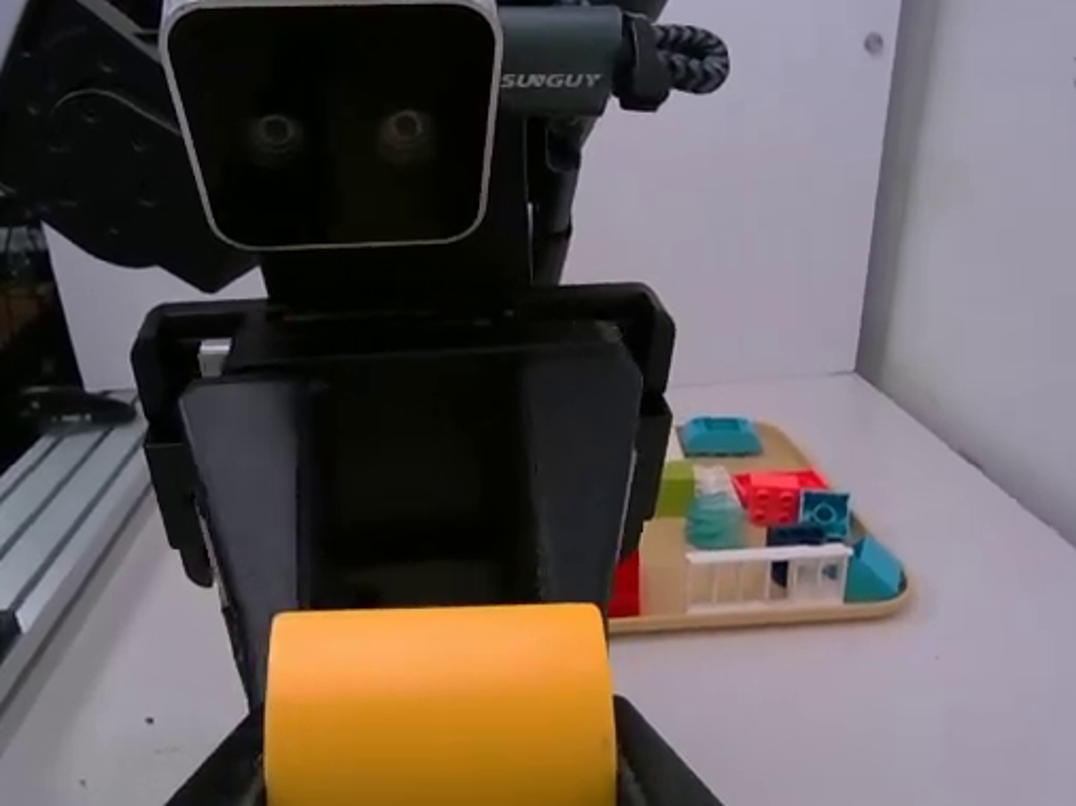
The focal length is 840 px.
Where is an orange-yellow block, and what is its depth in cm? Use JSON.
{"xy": [440, 737], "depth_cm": 7.6}
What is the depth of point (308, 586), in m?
0.115
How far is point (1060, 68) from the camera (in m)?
0.561
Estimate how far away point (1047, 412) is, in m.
0.593
